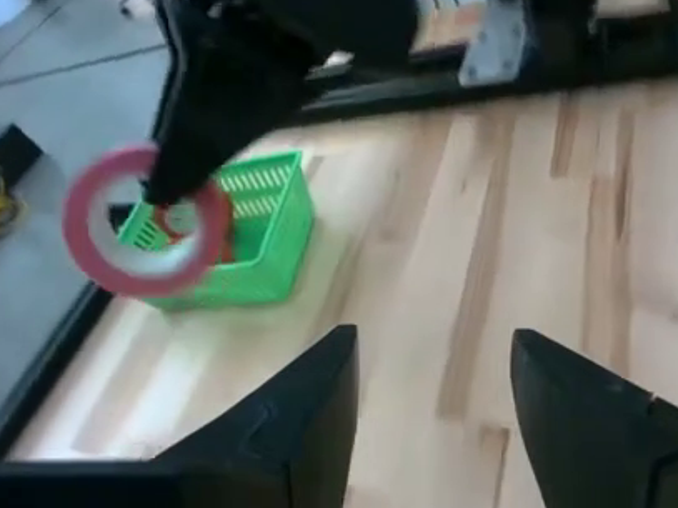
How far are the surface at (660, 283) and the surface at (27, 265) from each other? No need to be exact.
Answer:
2.91 m.
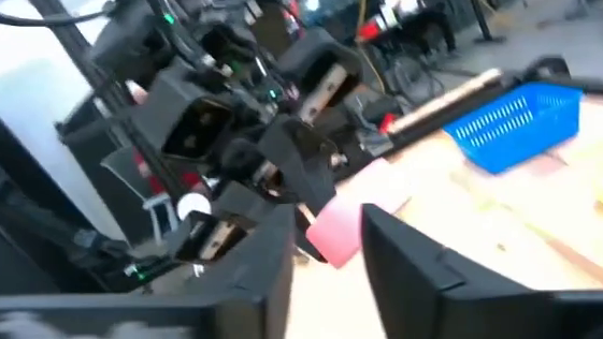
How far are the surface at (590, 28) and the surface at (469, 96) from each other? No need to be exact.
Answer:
3.14 m.
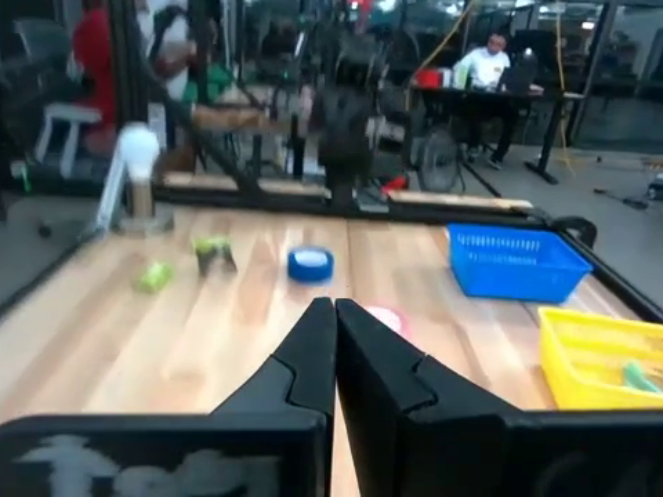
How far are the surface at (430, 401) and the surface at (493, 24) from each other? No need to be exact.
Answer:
4.29 m.
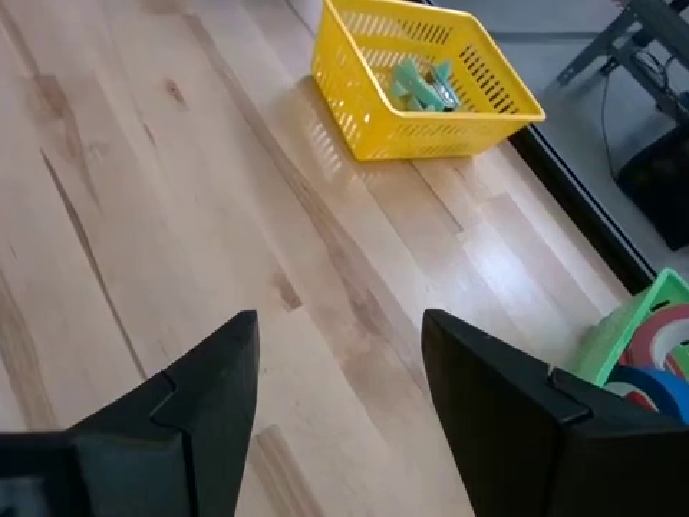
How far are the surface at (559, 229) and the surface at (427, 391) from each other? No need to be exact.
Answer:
0.21 m.
